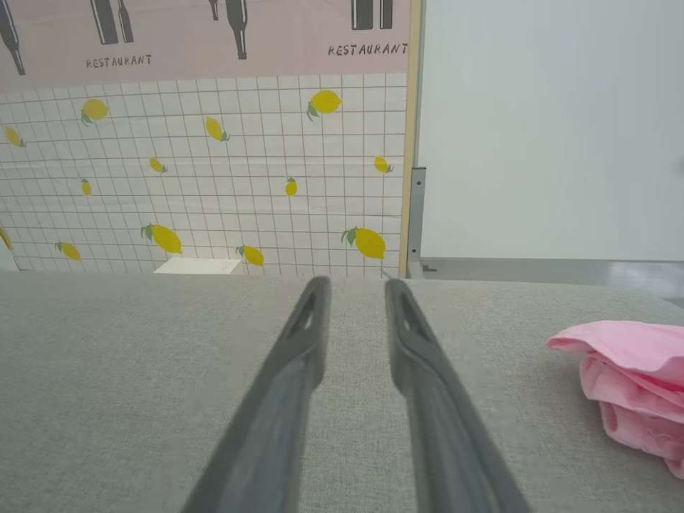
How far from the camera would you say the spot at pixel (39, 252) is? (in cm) Roughly 107.8cm
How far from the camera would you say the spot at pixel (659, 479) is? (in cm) Roughly 20.2cm
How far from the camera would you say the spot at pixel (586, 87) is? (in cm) Roughly 85.4cm
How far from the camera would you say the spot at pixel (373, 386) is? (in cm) Roughly 27.6cm
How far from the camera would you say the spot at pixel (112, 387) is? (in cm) Roughly 28.1cm
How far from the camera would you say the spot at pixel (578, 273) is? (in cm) Roughly 107.7cm
